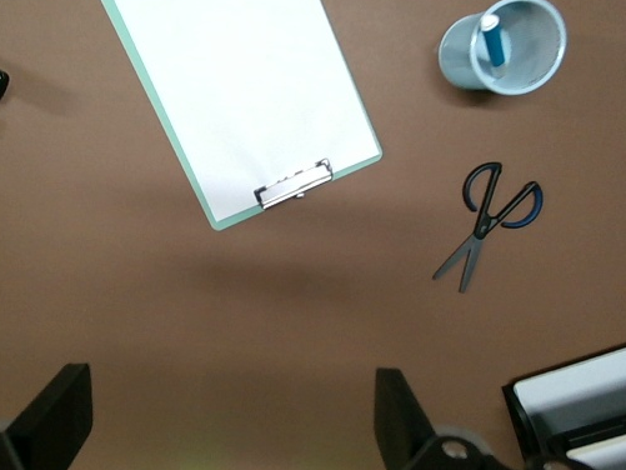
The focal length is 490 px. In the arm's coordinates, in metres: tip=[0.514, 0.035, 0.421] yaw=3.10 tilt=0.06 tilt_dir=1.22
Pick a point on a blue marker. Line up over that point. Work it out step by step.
Blue marker: pixel (492, 39)
Spot straight below the gripper: (262, 193)
Error right in the picture ~ 0.228 m
Error up in the picture ~ 0.163 m
Picture right, in the arm's axes = (cos(yaw), sin(yaw)) = (cos(3.10), sin(3.10)) = (-0.999, 0.042)
Picture up, in the arm's axes = (-sin(yaw), cos(yaw)) = (-0.042, -0.999)
Move = error right * picture right + error up * picture up = 0.228 * (-0.999, 0.042) + 0.163 * (-0.042, -0.999) = (-0.235, -0.153) m
Target = tip + move = (0.514, 0.035) + (-0.235, -0.153) = (0.279, -0.118) m
Distance to move = sqrt((-0.235)**2 + (-0.153)**2) = 0.280 m
Lined up before moving (within 0.02 m)? 0.280 >= 0.02, so no
